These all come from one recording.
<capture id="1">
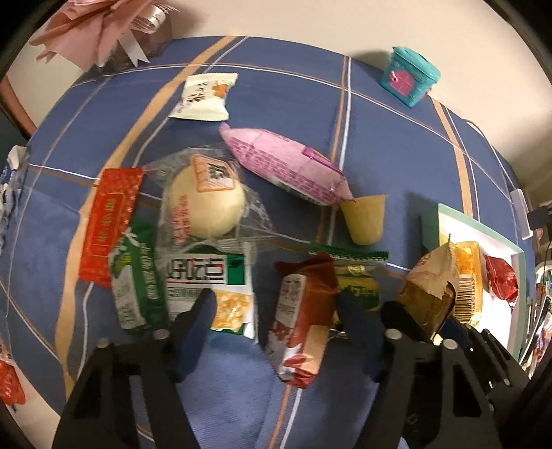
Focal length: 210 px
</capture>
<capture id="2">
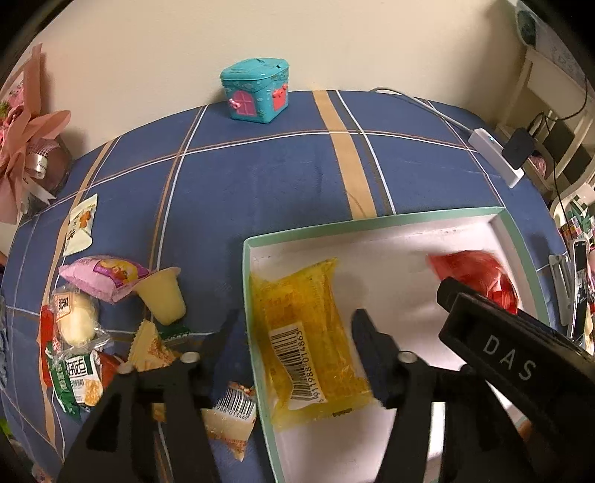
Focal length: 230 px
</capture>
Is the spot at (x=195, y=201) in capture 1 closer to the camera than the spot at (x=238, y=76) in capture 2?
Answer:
Yep
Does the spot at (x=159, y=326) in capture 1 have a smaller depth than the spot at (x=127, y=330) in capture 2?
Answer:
Yep
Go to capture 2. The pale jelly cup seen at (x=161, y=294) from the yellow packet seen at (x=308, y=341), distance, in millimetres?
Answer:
114 mm
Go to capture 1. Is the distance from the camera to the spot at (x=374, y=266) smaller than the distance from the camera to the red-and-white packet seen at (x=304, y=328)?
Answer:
Nope
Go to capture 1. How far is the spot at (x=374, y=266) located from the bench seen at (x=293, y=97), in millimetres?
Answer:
205 mm
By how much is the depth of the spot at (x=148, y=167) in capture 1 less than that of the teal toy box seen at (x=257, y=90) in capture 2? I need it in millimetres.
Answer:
90 mm
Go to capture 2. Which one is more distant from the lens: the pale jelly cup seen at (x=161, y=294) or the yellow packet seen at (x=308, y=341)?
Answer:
The pale jelly cup
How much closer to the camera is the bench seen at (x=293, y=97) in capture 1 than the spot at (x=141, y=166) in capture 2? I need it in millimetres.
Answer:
43 mm
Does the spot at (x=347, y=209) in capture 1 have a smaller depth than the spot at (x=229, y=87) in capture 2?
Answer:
Yep
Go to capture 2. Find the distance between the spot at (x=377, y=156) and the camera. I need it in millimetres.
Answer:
240 mm
